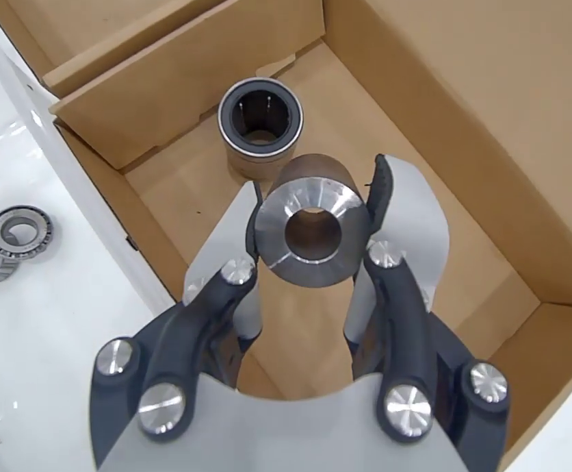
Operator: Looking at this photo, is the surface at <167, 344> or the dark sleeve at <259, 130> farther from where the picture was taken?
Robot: The dark sleeve at <259, 130>.
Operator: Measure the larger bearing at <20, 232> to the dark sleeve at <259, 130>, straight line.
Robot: Roughly 18.9 cm.
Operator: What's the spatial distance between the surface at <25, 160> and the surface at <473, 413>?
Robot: Roughly 31.4 cm.
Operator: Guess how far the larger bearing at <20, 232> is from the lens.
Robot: Roughly 24.2 cm.
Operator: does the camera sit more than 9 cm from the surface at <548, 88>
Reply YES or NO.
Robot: YES.
